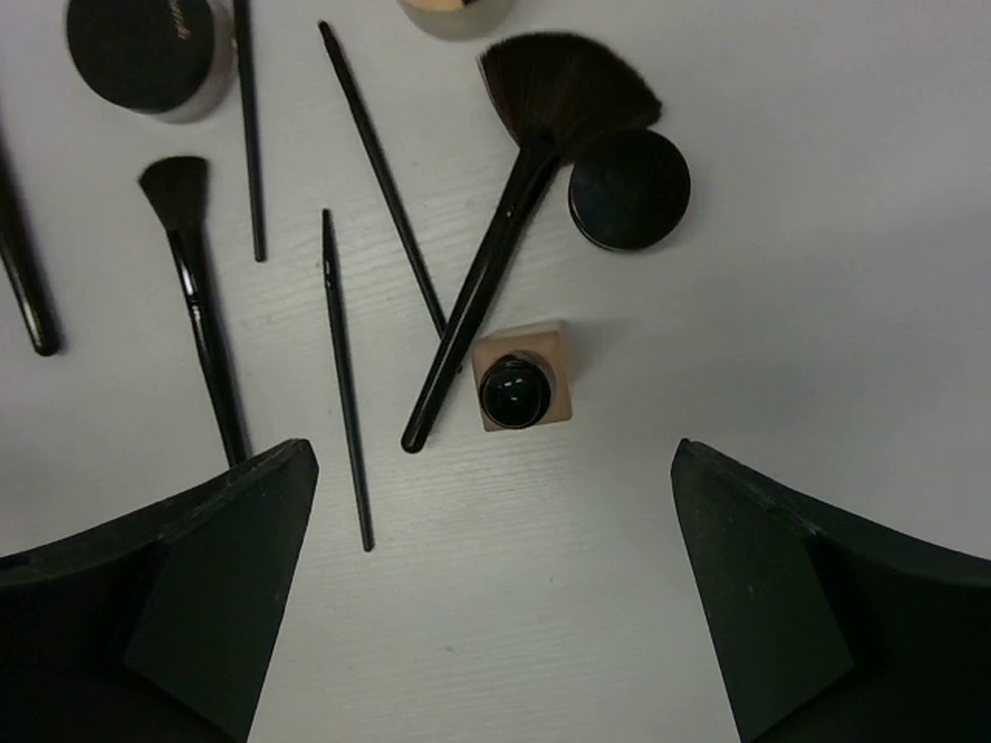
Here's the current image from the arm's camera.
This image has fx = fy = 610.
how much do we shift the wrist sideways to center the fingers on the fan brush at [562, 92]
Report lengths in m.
right by 0.028
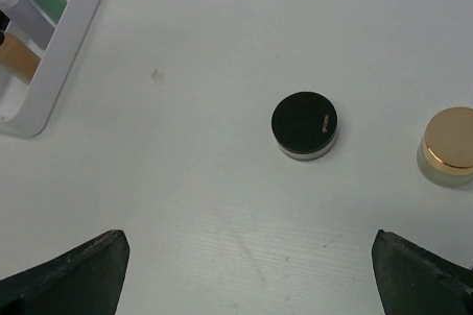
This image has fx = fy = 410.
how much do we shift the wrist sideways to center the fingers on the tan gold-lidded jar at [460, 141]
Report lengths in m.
right by 0.169
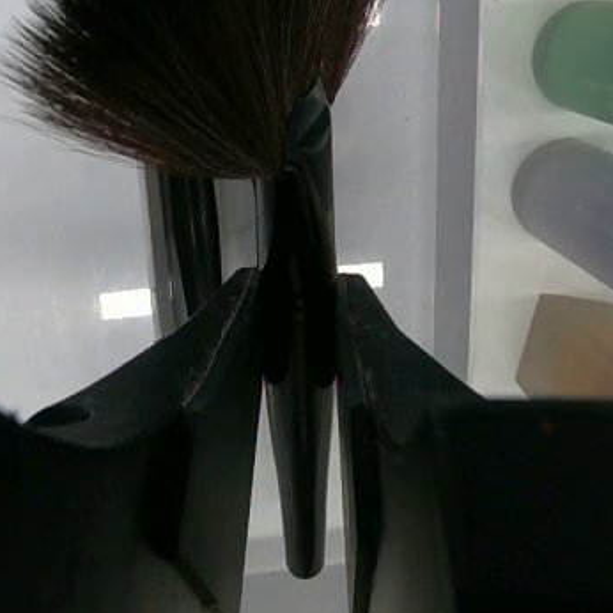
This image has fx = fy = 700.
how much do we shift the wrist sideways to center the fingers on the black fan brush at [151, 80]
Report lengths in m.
left by 0.026
